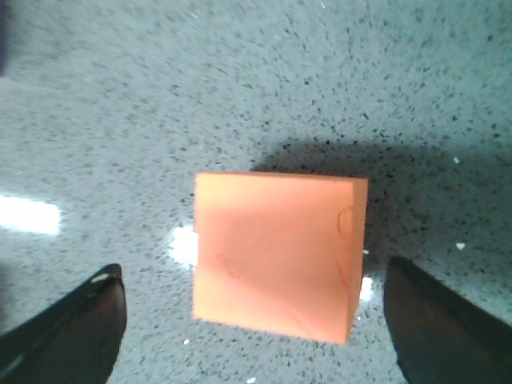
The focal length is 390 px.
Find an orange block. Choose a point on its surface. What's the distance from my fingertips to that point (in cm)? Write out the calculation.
Where the fingertips would meet: at (263, 290), depth ≈ 11.7 cm
Orange block: at (280, 268), depth ≈ 14.6 cm
Ahead = object depth - fingertip depth = 14.6 - 11.7 = 2.9 cm
Right of the fingertips ≈ 0.7 cm
Down from the fingertips ≈ 0.0 cm
Straight-line distance = √(ahead² + right² + down²) = √(2.9² + 0.7² + 0.0²) = 3.0 cm
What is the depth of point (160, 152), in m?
0.228
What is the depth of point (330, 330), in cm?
14.3
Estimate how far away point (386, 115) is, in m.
0.189
